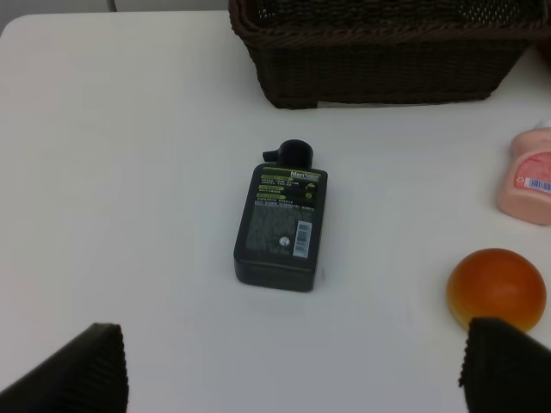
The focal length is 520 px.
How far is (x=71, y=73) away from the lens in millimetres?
550

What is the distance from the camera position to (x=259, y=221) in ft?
1.30

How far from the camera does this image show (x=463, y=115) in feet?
1.73

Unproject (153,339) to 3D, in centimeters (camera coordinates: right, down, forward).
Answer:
(-9.0, 9.3, 37.4)

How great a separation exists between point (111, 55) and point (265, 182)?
0.27 meters

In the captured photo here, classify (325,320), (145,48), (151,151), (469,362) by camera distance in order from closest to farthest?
(469,362) → (325,320) → (151,151) → (145,48)

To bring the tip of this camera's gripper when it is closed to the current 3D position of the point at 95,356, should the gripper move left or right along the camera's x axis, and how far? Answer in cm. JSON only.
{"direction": "left", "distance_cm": 4.0}

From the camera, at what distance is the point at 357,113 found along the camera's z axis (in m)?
0.53

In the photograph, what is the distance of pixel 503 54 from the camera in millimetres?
467

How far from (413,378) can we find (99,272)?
0.803 feet

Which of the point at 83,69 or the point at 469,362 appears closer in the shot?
the point at 469,362

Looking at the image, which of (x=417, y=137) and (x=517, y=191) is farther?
(x=417, y=137)

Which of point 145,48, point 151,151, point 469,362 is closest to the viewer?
point 469,362

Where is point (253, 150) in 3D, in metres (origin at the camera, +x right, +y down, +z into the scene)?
(-0.025, -0.056, 0.491)

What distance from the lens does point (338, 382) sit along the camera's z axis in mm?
358

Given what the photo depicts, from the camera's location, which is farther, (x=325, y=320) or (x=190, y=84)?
(x=190, y=84)

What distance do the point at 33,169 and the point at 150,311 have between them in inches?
7.22

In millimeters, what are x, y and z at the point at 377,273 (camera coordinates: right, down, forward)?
(77, 50, 412)

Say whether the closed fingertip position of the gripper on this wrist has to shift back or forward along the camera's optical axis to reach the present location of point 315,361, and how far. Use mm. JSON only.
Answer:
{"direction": "forward", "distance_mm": 243}

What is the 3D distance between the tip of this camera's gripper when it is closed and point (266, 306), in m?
0.27

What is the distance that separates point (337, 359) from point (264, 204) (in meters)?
0.13

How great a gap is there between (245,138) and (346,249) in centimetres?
15.3

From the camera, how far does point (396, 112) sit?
1.735ft

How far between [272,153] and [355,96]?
0.11m

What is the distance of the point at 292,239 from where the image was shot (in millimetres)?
387

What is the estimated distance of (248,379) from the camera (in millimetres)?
358

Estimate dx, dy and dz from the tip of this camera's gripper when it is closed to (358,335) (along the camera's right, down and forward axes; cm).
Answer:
(5.3, 6.2, 25.6)
